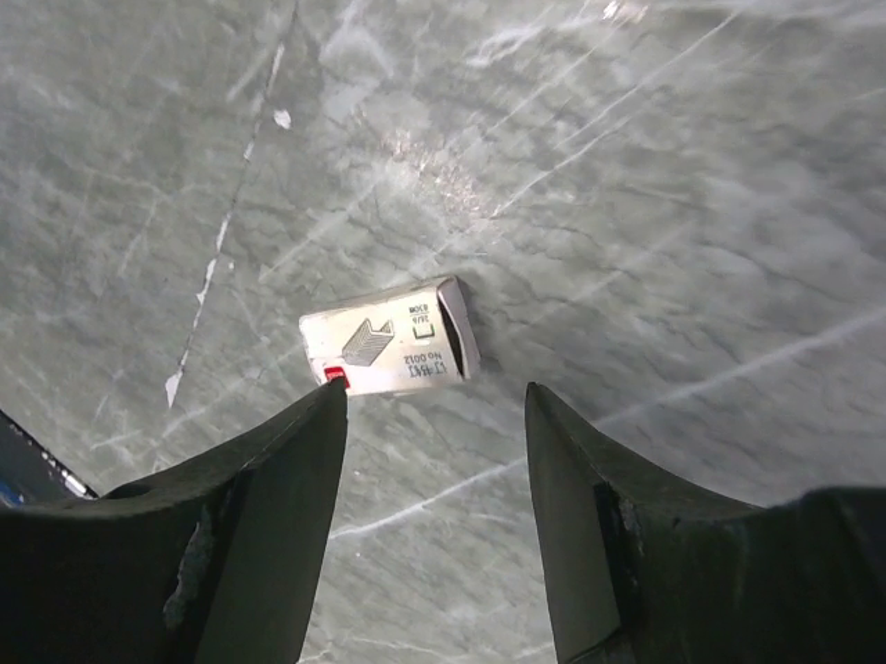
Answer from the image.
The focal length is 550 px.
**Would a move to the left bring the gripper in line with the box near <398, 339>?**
yes

